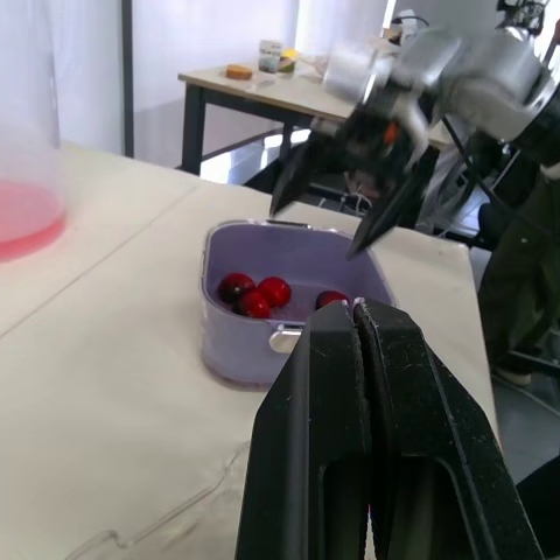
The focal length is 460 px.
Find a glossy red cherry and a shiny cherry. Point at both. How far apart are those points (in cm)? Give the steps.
Glossy red cherry: at (236, 282), depth ~ 38.7 cm
Shiny cherry: at (252, 303), depth ~ 37.4 cm
Offset in the image plane ~ 2.3 cm
Depth offset = 38.7 - 37.4 = 1.3 cm
Total distance = sqrt(offset in the image plane**2 + depth offset**2) = sqrt(2.3**2 + 1.3**2) = 2.6 cm
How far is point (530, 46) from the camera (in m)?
0.308
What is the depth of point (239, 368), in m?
0.324
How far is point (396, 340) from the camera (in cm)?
7.2
